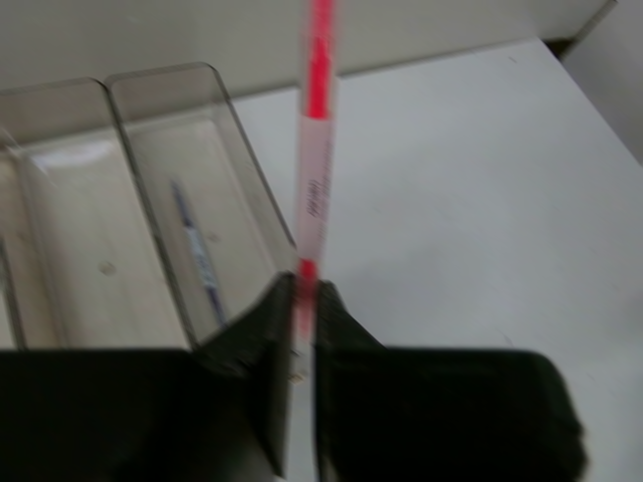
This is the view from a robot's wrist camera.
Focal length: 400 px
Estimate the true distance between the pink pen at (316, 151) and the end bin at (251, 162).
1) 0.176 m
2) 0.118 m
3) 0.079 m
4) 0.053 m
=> 1)
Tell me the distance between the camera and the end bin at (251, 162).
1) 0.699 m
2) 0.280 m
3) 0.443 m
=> 2)
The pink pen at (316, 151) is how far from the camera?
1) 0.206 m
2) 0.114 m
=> 2)
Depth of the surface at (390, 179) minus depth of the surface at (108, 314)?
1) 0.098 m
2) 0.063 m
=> 1)
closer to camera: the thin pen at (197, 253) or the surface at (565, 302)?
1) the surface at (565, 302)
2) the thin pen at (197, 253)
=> 2)
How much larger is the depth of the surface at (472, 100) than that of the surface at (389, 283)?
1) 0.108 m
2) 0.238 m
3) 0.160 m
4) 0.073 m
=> 1)
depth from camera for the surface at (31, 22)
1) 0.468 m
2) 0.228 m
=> 2)
